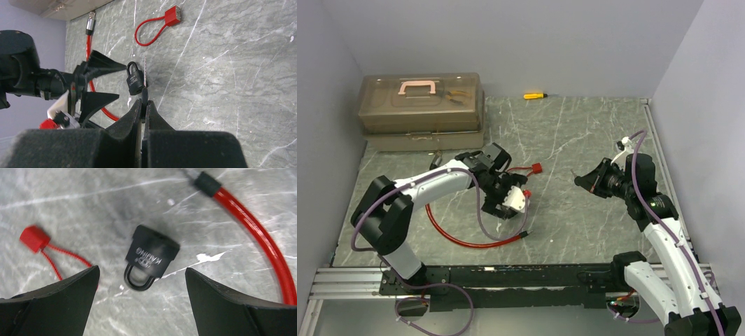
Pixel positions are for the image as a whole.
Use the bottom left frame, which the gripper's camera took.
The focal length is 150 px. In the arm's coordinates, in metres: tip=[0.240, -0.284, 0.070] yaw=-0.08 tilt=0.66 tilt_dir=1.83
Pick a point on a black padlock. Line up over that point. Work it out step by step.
Black padlock: at (151, 255)
Where the gripper would land: (149, 260)
Offset right in the picture ~ 0.002 m
Offset up in the picture ~ 0.007 m
Picture right, in the arm's axes = (cos(yaw), sin(yaw)) = (cos(-0.08), sin(-0.08)) = (0.997, -0.080)
Picture up, in the arm's axes = (-sin(yaw), cos(yaw)) = (0.080, 0.997)
Move = offset right * picture right + offset up * picture up = 0.002 * (0.997, -0.080) + 0.007 * (0.080, 0.997) = (0.003, 0.007) m
Target = tip + move = (0.240, -0.284) + (0.003, 0.007) = (0.243, -0.277) m
Distance to move = sqrt(0.003**2 + 0.007**2) = 0.008 m
Lined up before the move (within 0.02 m)? 0.008 < 0.02, so yes
